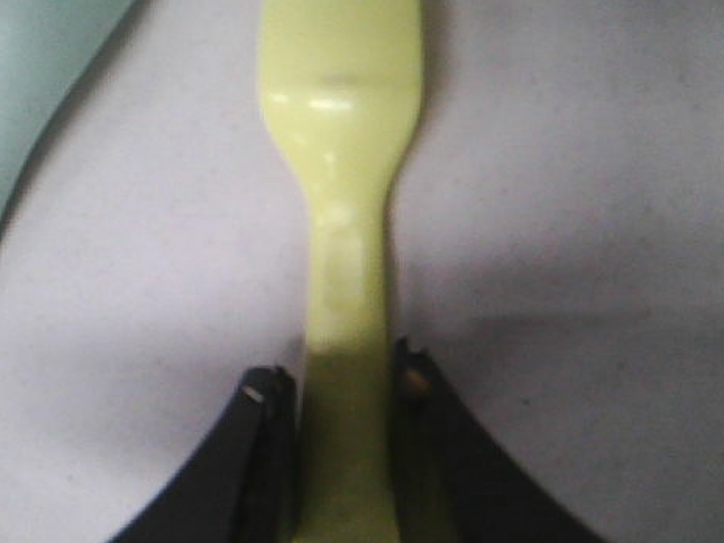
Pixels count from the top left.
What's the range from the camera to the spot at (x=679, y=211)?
11.9 centimeters
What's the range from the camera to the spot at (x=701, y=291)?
12.0 centimeters
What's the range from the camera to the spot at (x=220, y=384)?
13.3 centimeters
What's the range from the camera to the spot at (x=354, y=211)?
11.5 centimeters
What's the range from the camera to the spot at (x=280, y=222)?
12.7 centimeters
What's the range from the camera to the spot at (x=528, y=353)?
12.5 centimeters
